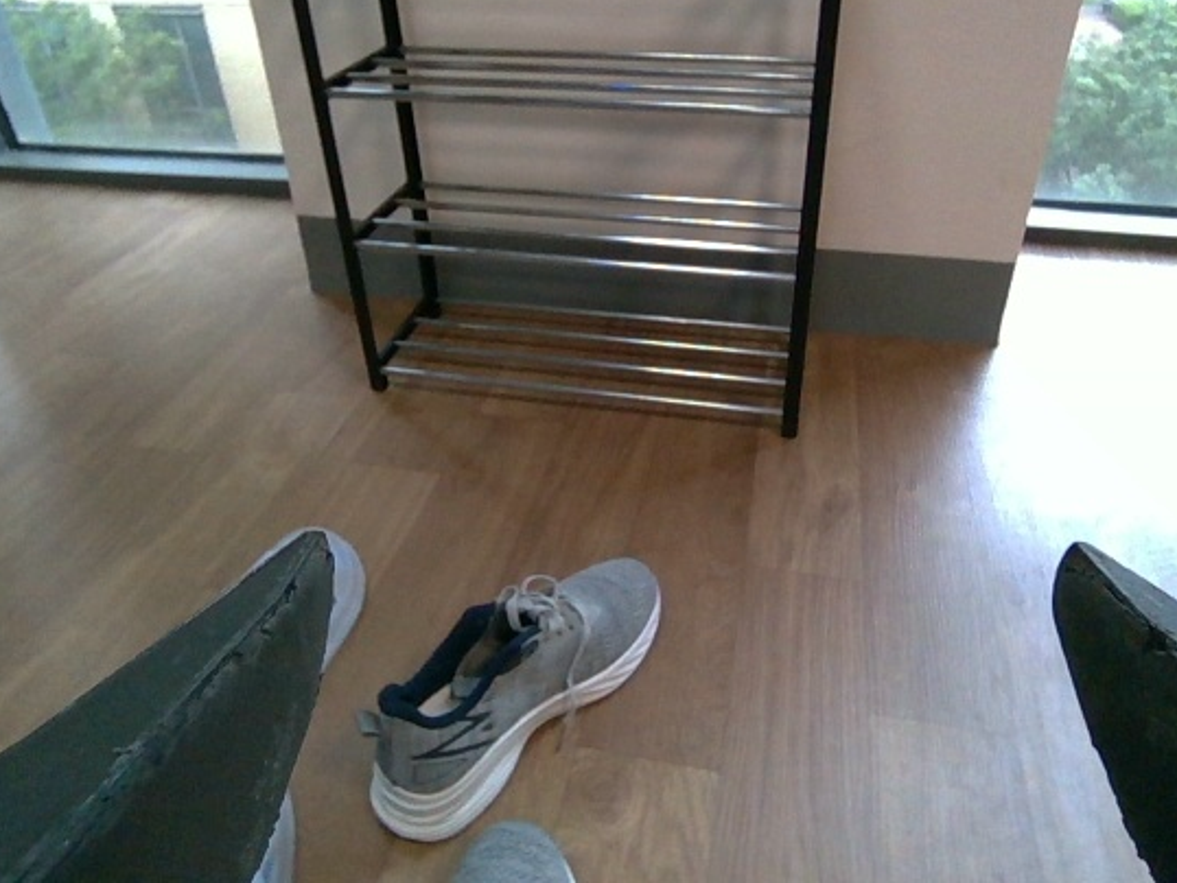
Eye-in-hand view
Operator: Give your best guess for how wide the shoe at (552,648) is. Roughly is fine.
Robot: Around 9 centimeters
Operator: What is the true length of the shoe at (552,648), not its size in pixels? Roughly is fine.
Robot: Around 26 centimeters
